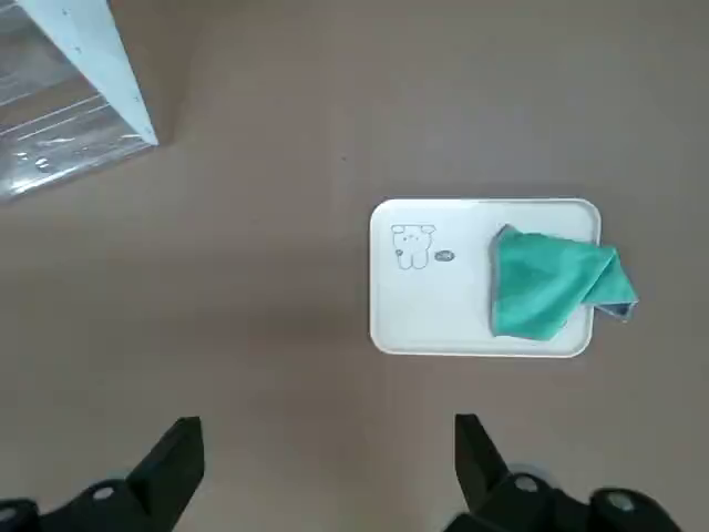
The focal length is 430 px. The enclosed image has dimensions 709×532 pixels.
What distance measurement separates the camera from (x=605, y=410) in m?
0.614

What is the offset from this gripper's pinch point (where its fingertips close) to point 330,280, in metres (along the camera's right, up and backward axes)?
(-0.028, 0.036, -0.465)

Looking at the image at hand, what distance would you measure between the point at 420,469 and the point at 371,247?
1.145ft

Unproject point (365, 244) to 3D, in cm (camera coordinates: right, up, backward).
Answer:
(1.3, 3.3, -60.7)

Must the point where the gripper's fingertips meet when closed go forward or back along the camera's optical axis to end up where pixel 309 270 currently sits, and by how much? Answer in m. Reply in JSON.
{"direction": "forward", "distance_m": 0.465}

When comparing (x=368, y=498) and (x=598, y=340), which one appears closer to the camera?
(x=598, y=340)

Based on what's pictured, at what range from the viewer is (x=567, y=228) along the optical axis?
578mm

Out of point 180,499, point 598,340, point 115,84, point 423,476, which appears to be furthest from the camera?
point 423,476

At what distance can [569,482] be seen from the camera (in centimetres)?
63.5

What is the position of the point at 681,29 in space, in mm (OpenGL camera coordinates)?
(405, 296, -531)

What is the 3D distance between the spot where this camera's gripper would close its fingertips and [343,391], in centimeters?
50.7

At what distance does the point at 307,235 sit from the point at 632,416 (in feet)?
1.750

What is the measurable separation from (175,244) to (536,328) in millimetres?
529

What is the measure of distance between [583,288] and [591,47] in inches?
12.18

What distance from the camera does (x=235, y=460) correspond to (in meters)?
0.679

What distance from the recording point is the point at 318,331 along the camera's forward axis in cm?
63.4

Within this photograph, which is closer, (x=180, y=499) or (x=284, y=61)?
(x=180, y=499)

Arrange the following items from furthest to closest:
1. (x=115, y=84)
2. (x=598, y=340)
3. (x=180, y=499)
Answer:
(x=598, y=340) → (x=115, y=84) → (x=180, y=499)

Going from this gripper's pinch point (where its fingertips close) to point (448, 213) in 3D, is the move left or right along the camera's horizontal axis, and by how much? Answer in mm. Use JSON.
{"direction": "right", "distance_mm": 135}

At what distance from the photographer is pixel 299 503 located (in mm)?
681

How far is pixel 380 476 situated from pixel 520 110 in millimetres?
568

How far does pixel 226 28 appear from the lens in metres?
0.578

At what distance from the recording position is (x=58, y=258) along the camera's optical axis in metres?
0.651

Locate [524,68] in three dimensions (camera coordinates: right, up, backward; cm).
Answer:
(21.9, 26.0, -55.4)

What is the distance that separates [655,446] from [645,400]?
0.072 m

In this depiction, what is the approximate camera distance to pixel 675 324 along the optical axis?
58.7 centimetres

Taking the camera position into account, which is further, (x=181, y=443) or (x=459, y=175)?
(x=459, y=175)
